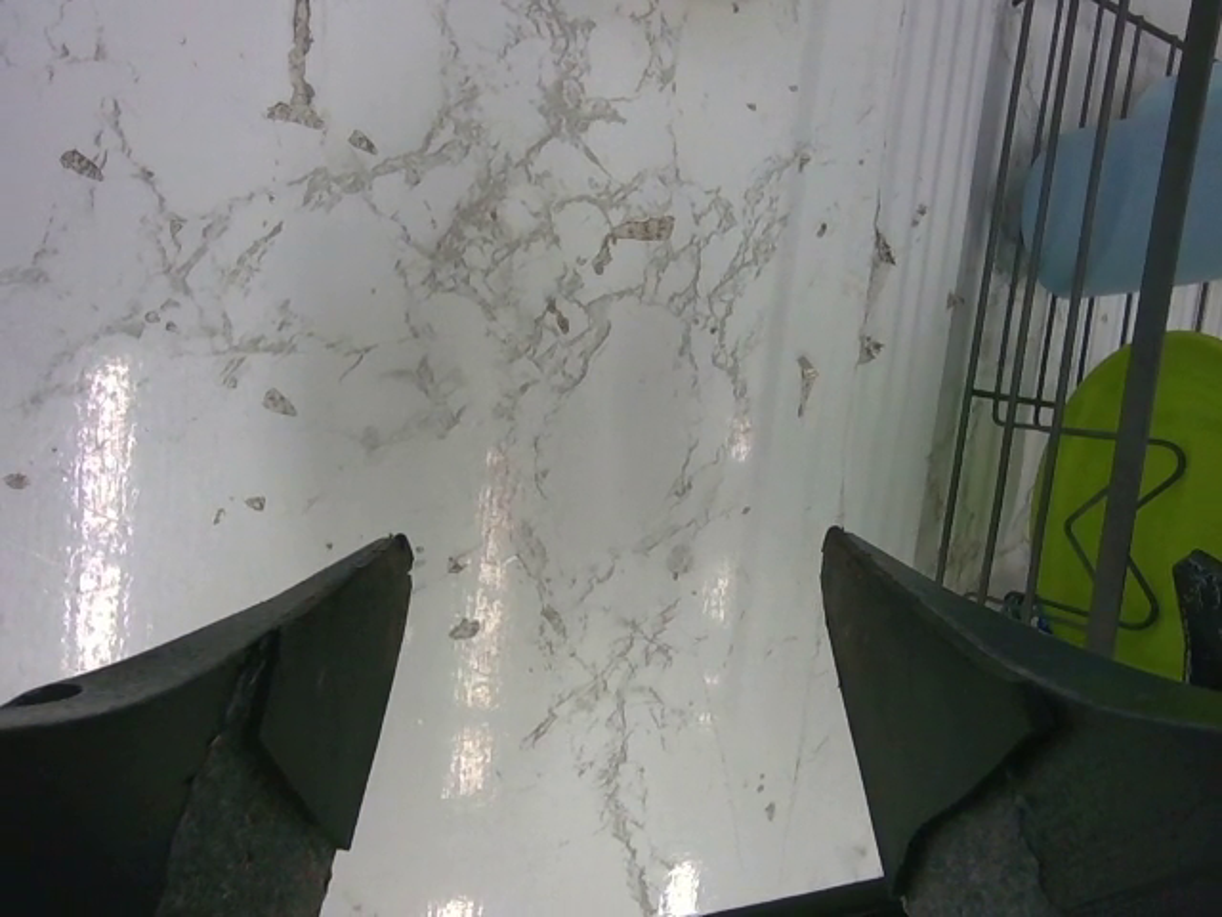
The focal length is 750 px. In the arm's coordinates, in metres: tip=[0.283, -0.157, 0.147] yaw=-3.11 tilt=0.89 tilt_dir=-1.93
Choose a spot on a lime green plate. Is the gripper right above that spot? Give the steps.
Lime green plate: at (1180, 520)
Going straight down, the gripper lands at: (457, 486)
Offset right in the picture ≈ 0.279 m
Offset up in the picture ≈ -0.019 m
Picture right, in the arm's axes = (cos(yaw), sin(yaw)) = (cos(-3.11), sin(-3.11)) = (-1.000, -0.032)
Picture up, in the arm's axes = (-sin(yaw), cos(yaw)) = (0.032, -1.000)
Move = offset right × picture right + offset up × picture up = 0.279 × (-1.000, -0.032) + (-0.019) × (0.032, -1.000) = (-0.280, 0.010) m
Target = tip + move = (0.283, -0.157) + (-0.280, 0.010) = (0.003, -0.147) m
Distance to move = √((-0.280)² + 0.010²) = 0.280 m
Lined up (within 0.02 m)? 0.280 ≥ 0.02, so no
